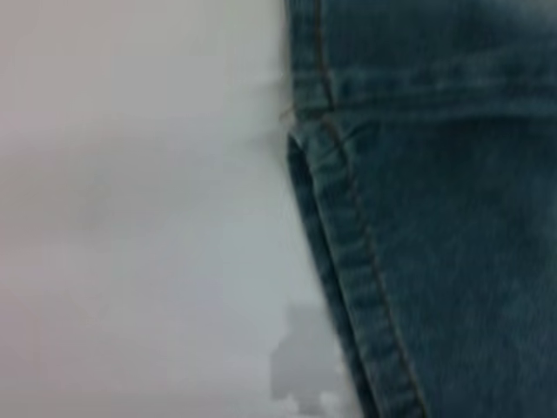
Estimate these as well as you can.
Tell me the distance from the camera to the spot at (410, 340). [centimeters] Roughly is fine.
22 centimeters
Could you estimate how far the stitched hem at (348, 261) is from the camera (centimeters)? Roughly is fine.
23 centimeters
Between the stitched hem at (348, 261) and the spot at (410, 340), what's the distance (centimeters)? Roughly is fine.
4 centimeters
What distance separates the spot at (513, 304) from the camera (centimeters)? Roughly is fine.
22 centimeters
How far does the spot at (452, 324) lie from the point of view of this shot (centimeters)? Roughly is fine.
22 centimeters
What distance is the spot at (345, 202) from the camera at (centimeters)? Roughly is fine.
23 centimeters
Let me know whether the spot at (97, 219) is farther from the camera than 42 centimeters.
no
